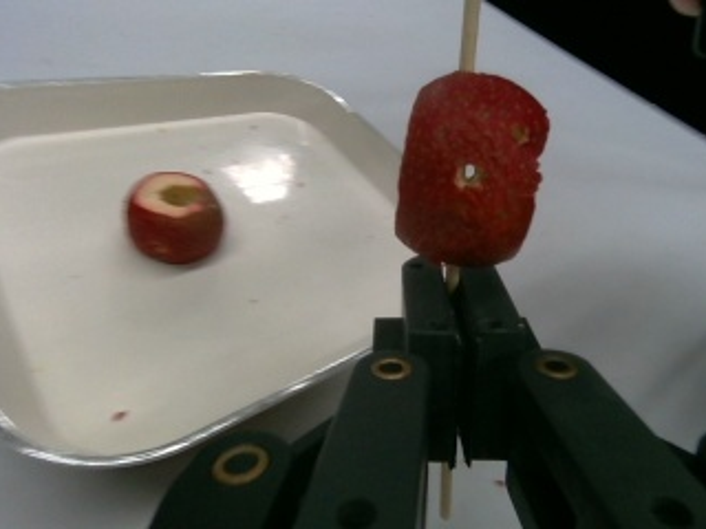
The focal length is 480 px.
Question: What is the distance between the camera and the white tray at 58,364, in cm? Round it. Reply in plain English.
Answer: Its depth is about 13 cm.

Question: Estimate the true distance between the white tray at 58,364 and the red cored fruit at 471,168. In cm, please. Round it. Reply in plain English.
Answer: Approximately 11 cm.

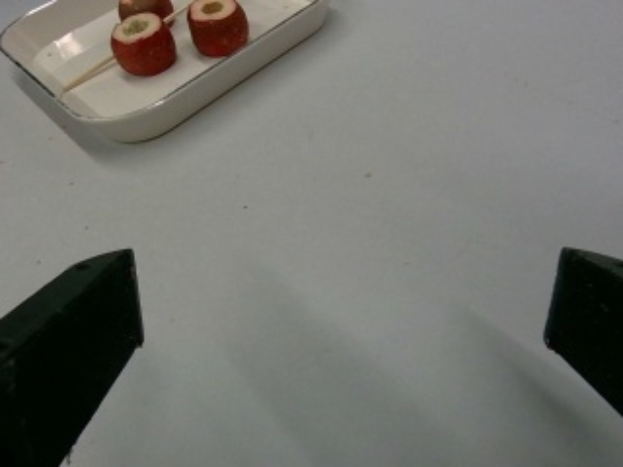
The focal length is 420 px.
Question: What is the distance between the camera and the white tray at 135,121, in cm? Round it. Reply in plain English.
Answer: Its depth is about 17 cm.

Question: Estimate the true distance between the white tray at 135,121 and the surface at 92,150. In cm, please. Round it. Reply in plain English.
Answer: Approximately 3 cm.

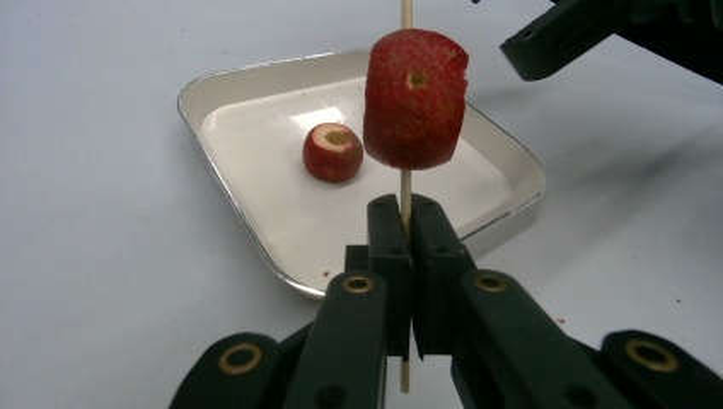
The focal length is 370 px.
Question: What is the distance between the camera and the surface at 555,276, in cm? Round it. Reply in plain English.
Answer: Its depth is about 17 cm.

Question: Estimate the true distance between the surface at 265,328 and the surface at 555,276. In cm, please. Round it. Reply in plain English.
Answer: Approximately 13 cm.

